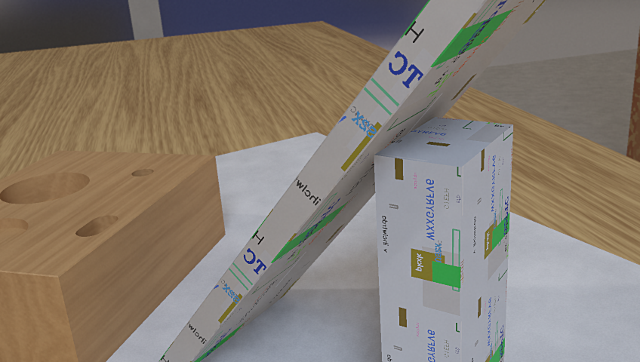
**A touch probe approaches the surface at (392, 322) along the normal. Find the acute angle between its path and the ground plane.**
Roughly 0°

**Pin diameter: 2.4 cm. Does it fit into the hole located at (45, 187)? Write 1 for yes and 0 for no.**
1

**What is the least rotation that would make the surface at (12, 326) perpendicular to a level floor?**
Roughly 0°

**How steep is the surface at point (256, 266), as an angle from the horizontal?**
Roughly 90°

